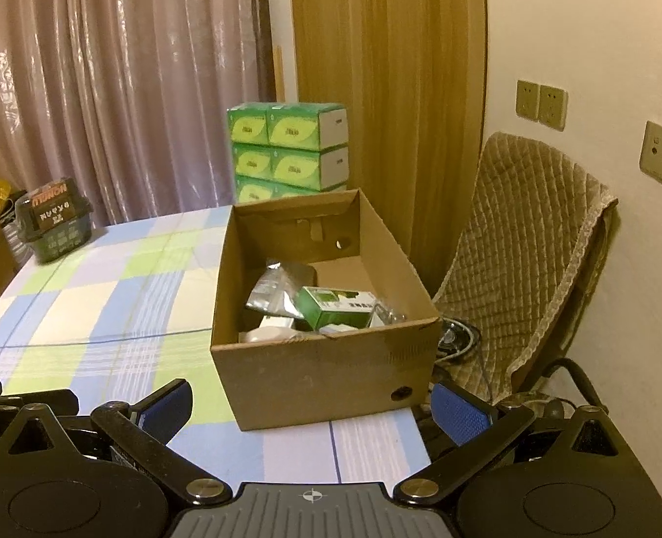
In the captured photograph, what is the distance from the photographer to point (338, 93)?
0.81 metres

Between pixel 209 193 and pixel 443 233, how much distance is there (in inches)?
46.01

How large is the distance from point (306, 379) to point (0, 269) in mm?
1595

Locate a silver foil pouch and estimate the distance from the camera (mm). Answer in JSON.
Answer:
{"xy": [274, 287], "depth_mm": 489}

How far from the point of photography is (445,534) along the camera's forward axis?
0.142 ft

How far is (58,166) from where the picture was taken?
1.37 metres

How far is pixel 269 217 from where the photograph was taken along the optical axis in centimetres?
59.5

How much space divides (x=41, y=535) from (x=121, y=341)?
55.3cm

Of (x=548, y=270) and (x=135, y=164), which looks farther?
(x=135, y=164)

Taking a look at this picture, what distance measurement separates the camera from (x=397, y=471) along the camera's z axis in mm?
324

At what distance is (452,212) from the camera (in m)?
1.05

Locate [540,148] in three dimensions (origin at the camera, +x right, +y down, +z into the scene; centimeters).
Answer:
(44.6, -26.1, 66.0)

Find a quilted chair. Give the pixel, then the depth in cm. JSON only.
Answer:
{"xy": [533, 260], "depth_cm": 69.3}

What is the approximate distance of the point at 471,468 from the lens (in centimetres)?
6.1

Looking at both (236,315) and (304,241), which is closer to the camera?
(236,315)

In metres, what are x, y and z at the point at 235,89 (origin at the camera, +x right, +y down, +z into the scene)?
(-0.411, -0.809, 1.462)

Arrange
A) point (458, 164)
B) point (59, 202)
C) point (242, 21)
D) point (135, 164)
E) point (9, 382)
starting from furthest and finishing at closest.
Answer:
point (135, 164)
point (242, 21)
point (458, 164)
point (59, 202)
point (9, 382)

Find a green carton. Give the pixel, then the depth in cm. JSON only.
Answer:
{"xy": [333, 307], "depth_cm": 43.9}

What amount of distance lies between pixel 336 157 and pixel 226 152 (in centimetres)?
108.7

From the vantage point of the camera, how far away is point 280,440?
36.2 centimetres
